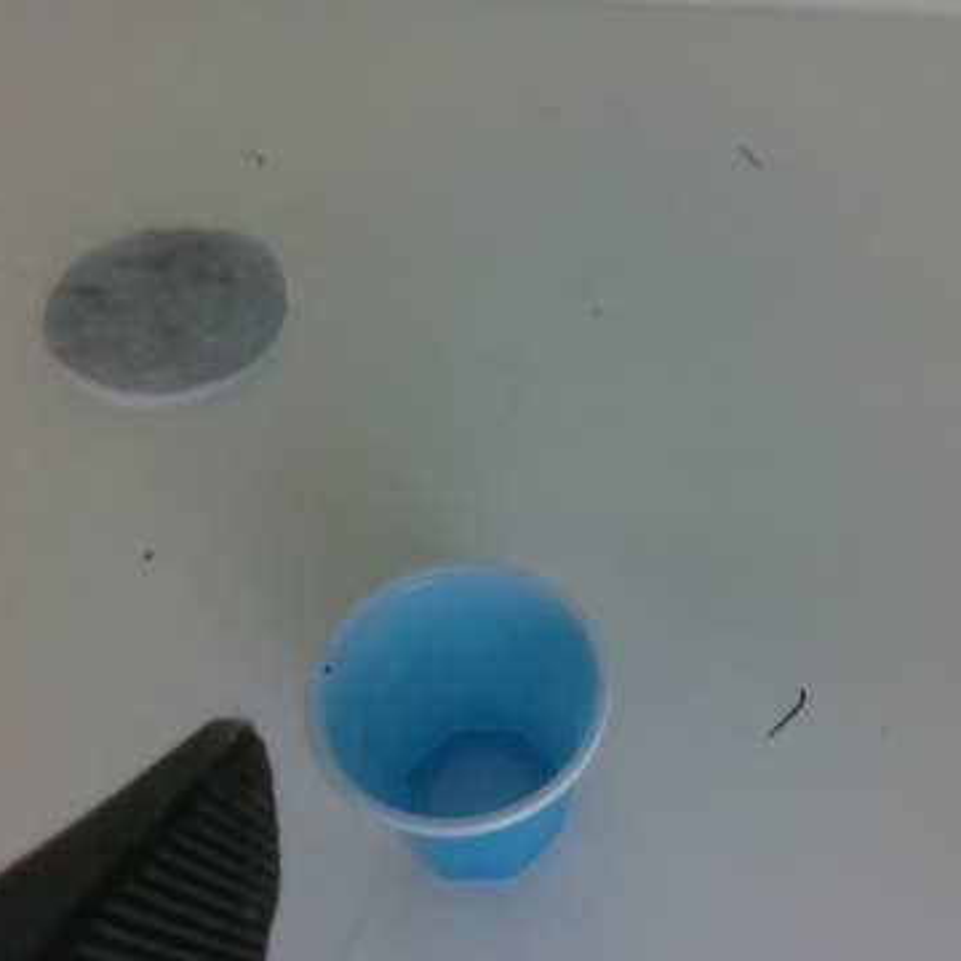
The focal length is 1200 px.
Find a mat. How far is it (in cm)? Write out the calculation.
Pixel: (166, 316)
Endpoints: (44, 317), (286, 317)
Size in the image = 286 - 44 = 242 px
Physical size ≈ 9.1 cm
Depth = focal length × physical size / size in the image = 1200 × 9.1 / 242 = 45.1 cm
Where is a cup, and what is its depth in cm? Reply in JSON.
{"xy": [460, 714], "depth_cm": 34.5}
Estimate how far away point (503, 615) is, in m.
0.305
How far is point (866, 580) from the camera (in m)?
0.387
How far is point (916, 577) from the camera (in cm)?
38.8
